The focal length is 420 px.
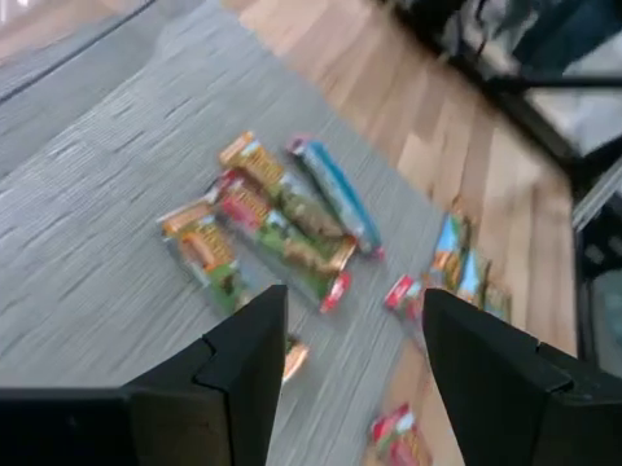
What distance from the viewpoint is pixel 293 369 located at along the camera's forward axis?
11.35 inches

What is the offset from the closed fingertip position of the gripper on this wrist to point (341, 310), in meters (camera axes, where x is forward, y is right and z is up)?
(0.242, 0.012, -0.044)

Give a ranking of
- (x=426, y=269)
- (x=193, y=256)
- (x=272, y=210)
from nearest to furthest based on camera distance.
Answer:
1. (x=193, y=256)
2. (x=272, y=210)
3. (x=426, y=269)

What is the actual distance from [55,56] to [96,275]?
0.169 m

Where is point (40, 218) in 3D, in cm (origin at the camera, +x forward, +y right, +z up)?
(26.3, -16.6, 0.9)

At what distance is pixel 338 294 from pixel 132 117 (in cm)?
21.1

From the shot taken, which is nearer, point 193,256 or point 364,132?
point 193,256

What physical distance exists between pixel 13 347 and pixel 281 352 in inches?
8.15

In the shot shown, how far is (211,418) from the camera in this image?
5.2 centimetres

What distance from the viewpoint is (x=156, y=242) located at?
0.962 ft

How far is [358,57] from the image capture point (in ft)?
1.726

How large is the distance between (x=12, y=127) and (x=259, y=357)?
0.938 feet

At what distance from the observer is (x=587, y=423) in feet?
0.164

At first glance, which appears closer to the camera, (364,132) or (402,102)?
(364,132)

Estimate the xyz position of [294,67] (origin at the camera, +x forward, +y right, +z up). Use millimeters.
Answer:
(450, -17, 176)

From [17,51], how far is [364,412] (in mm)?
363

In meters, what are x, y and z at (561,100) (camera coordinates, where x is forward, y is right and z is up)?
(0.751, 0.461, 0.244)

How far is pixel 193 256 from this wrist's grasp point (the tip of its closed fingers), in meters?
0.207

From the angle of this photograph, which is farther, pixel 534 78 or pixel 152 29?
pixel 534 78

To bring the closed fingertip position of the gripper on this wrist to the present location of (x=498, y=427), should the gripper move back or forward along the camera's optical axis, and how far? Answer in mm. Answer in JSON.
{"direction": "back", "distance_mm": 39}

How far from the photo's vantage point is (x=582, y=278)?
0.615m

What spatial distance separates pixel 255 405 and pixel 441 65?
668mm

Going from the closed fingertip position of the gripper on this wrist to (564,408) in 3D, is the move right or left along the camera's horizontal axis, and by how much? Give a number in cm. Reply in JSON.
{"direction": "right", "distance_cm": 2.0}

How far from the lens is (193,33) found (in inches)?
15.39

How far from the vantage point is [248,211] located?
0.326 m

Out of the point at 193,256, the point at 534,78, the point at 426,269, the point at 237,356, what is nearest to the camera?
the point at 237,356

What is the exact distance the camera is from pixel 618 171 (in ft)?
2.183
